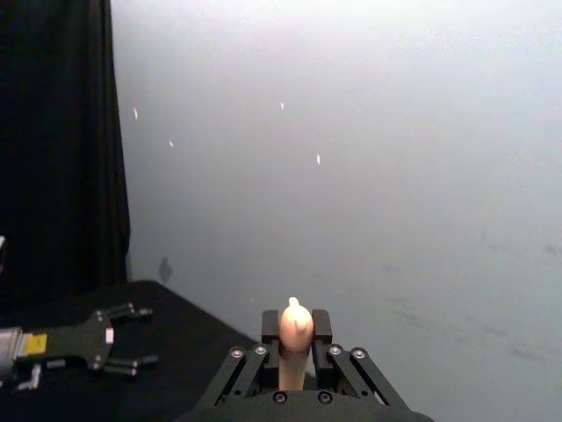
<question>For pixel (x=90, y=45) and pixel (x=444, y=167), whose distance to the camera is larger?</question>
<answer>Pixel (x=90, y=45)</answer>
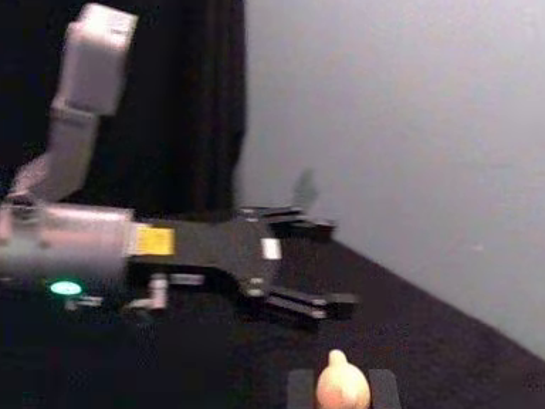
<question>For pixel (x=171, y=199) and pixel (x=51, y=70), whose distance to the camera is larger?</question>
<answer>Pixel (x=171, y=199)</answer>
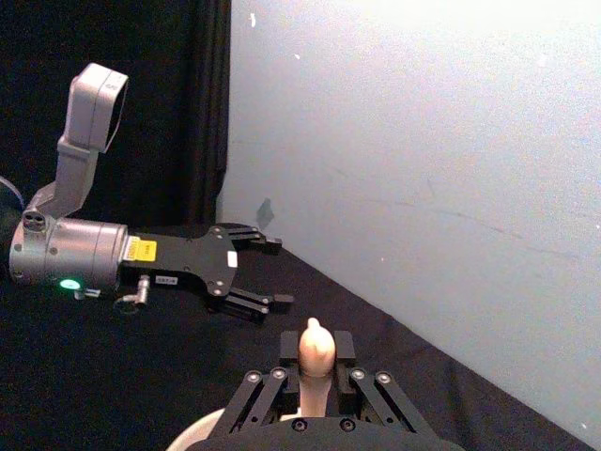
<question>For pixel (x=337, y=212) and pixel (x=137, y=402), whose distance to the camera is larger?</question>
<answer>Pixel (x=337, y=212)</answer>
